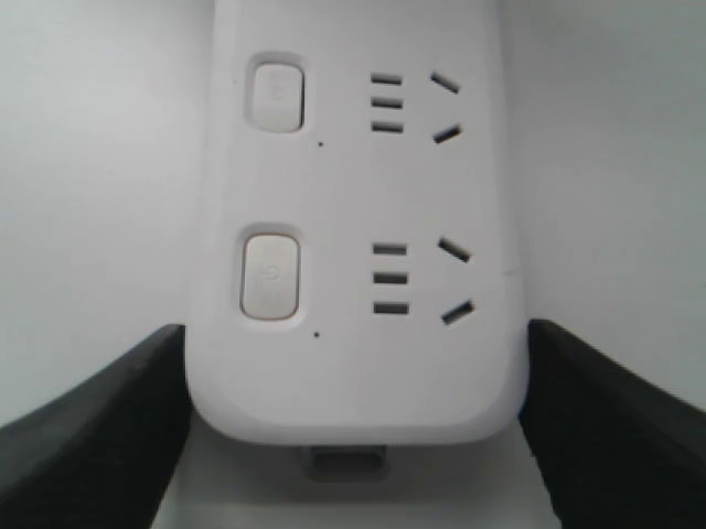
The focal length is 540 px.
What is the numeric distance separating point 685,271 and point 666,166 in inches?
1.27

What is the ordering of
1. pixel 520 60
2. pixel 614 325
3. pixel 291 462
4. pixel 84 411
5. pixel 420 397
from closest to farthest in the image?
pixel 84 411 → pixel 420 397 → pixel 291 462 → pixel 614 325 → pixel 520 60

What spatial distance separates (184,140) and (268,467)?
85 mm

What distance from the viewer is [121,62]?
0.149 metres

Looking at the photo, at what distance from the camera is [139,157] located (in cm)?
14.2

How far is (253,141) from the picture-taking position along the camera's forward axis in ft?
0.382

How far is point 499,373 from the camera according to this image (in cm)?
10.9

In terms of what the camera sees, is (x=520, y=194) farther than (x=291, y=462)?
Yes

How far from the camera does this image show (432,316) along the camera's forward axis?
0.110 metres

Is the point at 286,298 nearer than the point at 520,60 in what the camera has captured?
Yes

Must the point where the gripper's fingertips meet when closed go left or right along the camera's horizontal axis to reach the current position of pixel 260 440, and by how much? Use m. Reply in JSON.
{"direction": "left", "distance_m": 0.018}

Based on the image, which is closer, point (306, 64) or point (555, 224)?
point (306, 64)

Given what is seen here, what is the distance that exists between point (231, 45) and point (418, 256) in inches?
2.51

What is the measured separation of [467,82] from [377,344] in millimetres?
66

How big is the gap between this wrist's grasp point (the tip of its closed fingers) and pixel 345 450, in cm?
1.5

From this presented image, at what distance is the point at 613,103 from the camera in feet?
0.552

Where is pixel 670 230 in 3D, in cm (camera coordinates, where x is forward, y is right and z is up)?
(15.8, 9.2, 0.3)

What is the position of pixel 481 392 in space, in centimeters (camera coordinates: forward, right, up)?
(10.7, 2.6, -3.0)

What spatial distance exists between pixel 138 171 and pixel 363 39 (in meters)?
0.066

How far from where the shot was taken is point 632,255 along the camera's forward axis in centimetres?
15.4

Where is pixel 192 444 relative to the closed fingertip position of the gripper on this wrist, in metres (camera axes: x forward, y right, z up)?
(0.005, -0.038, -0.015)

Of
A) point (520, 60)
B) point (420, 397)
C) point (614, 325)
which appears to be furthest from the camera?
point (520, 60)

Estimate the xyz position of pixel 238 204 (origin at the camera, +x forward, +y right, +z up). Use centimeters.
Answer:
(11.2, -2.3, 0.7)

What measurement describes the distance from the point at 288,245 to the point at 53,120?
0.079 meters

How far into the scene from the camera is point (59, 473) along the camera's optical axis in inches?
2.77

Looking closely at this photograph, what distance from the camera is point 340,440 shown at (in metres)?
0.103

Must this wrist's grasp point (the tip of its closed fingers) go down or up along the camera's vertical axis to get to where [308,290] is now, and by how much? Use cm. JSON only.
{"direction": "up", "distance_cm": 2.2}
